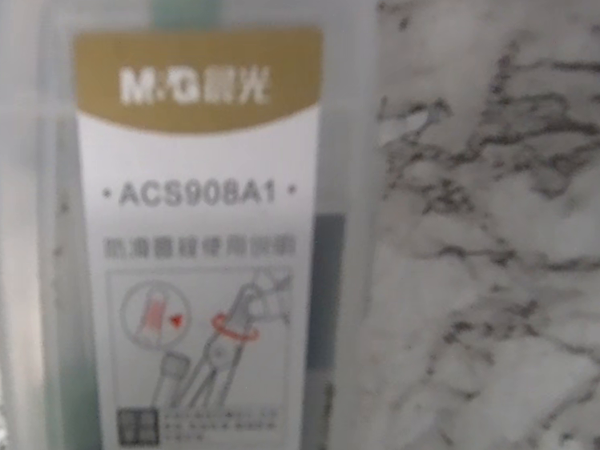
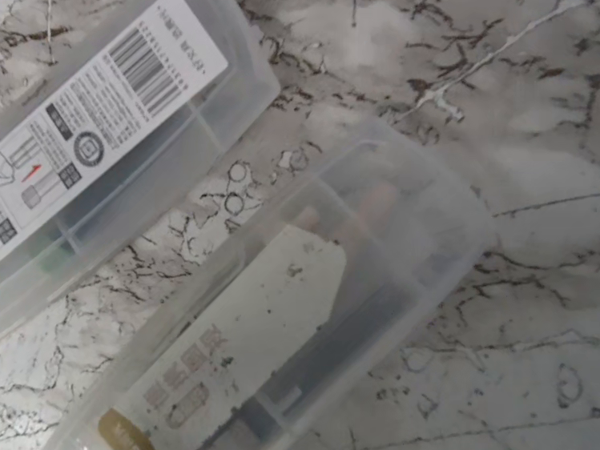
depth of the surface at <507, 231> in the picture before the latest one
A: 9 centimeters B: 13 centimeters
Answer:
A
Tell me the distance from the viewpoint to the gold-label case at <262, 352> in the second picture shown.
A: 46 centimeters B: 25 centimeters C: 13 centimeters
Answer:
C
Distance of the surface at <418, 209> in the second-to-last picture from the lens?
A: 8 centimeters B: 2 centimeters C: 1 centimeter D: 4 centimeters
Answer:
A
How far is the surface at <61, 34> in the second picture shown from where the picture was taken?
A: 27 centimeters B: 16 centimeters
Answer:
B
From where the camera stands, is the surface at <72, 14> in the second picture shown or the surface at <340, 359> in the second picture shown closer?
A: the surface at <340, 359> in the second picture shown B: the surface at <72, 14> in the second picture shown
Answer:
A
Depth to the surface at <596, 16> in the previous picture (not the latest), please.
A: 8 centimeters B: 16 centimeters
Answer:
A
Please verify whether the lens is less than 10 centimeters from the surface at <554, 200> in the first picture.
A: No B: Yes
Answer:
B
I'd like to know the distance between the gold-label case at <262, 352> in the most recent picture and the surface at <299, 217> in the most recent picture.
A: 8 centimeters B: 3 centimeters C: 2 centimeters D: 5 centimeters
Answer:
B
